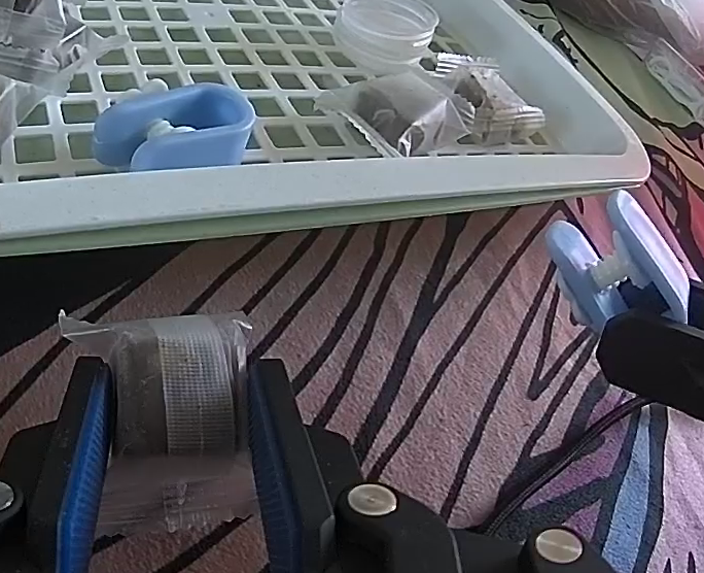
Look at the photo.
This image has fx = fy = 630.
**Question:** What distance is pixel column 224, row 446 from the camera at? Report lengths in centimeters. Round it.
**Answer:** Approximately 12 cm

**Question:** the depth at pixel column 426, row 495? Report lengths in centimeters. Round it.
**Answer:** Approximately 15 cm

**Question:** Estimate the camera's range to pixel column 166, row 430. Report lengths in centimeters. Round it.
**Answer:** Approximately 11 cm

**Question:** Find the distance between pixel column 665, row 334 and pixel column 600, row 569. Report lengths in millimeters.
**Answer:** Approximately 73 mm

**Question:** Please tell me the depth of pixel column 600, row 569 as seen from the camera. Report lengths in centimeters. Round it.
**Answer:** Approximately 7 cm

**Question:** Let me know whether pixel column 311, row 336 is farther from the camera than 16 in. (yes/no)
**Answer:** No

